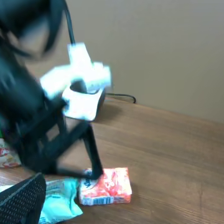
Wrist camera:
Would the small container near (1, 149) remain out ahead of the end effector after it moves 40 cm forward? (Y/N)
N
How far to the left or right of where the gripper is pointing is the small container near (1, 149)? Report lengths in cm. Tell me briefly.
Looks like 21.4 cm left.
